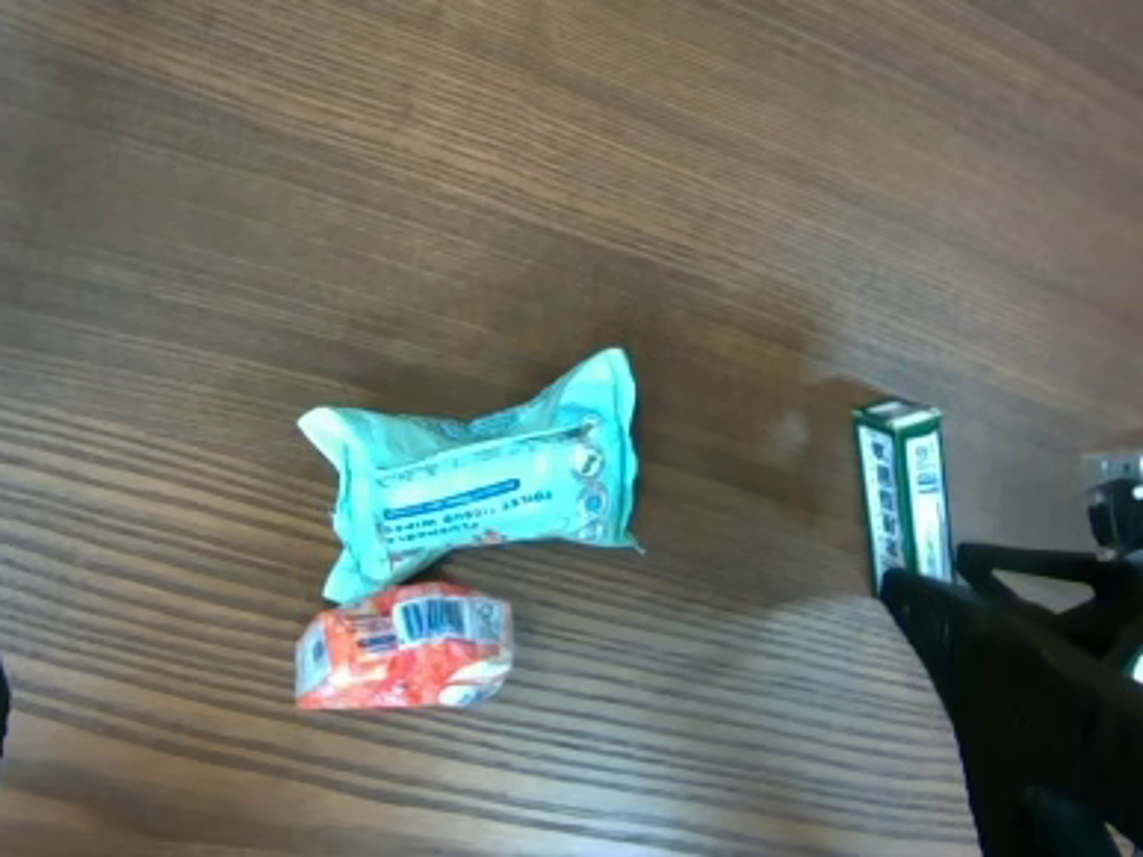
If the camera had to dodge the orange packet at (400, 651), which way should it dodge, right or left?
right
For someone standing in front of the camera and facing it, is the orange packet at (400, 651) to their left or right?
right
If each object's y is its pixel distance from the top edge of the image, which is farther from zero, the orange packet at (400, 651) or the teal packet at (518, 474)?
the orange packet
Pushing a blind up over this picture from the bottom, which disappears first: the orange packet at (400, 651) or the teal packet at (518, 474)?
the orange packet
